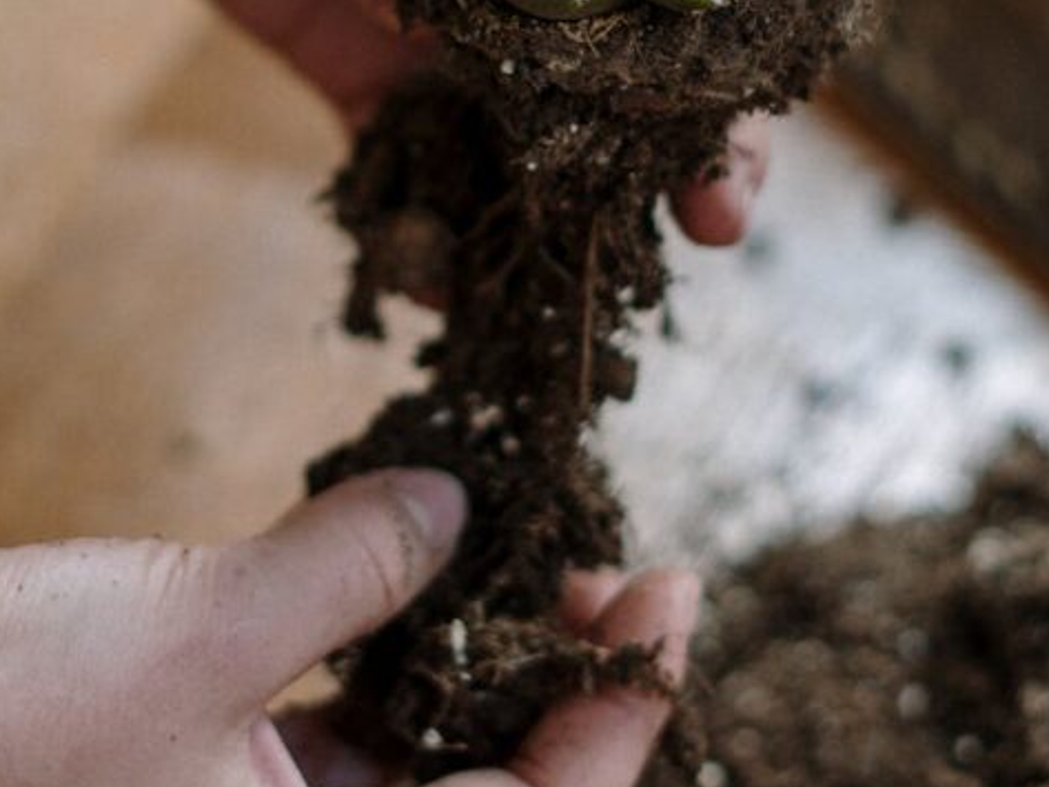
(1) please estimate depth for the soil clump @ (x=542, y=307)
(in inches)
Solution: About 21.3 inches.
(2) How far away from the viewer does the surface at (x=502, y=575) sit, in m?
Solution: That's 0.542 meters.
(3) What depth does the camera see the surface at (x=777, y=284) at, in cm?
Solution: Around 65.7 centimeters.
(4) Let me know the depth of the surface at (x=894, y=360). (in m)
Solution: It's 0.647 meters away.
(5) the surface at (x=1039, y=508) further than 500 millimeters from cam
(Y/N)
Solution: Y
